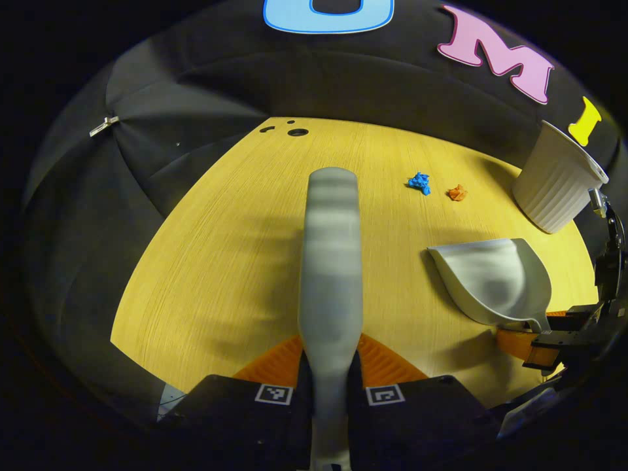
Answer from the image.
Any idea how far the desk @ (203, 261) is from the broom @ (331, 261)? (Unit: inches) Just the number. 8.7
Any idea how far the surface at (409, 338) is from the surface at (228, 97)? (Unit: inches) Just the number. 30.6
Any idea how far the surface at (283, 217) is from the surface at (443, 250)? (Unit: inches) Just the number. 9.4
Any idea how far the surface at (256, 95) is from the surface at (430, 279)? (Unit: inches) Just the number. 26.5
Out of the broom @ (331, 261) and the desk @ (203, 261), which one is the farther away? desk
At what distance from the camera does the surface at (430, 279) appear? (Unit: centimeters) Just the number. 23.8
